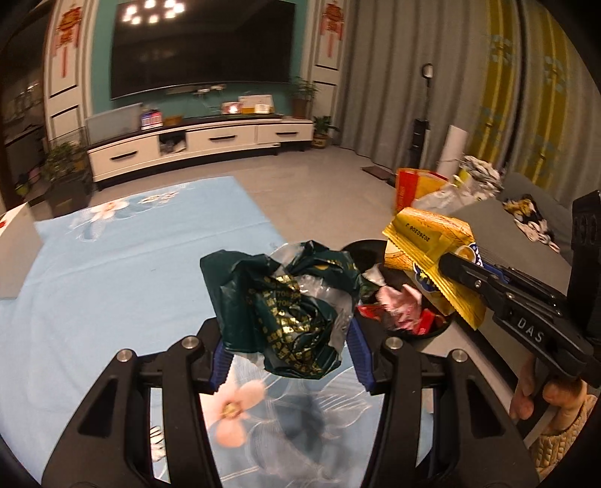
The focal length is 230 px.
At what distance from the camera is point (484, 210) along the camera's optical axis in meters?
0.720

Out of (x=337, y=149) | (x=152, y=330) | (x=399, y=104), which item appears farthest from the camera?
(x=337, y=149)

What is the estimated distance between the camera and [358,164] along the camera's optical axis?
2.247 meters

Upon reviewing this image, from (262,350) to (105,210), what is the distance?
0.597 meters

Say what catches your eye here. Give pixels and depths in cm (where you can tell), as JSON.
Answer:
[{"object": "crumpled dark green bag", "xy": [286, 300], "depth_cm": 8.8}, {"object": "black bin", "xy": [425, 330]}, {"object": "yellow snack packet", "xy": [425, 240], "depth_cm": 16.3}, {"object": "blue floral tablecloth", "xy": [124, 263], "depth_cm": 32.4}]

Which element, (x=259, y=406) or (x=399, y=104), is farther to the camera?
(x=399, y=104)

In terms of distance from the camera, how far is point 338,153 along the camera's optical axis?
249.5 cm

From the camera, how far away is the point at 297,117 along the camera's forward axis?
222.6 centimetres

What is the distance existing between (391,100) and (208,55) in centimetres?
183.5

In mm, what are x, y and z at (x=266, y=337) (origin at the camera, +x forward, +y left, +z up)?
(81, 9, -37)

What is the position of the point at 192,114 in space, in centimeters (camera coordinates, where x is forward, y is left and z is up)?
(178.5, 92.8, 118.4)

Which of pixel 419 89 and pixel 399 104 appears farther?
pixel 399 104

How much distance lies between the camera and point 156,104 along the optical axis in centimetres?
154.4

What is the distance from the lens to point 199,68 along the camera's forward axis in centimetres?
150.4

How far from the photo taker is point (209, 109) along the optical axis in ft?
6.033

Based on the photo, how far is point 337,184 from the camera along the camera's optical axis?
173.7cm

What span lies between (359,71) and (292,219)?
2.138 meters
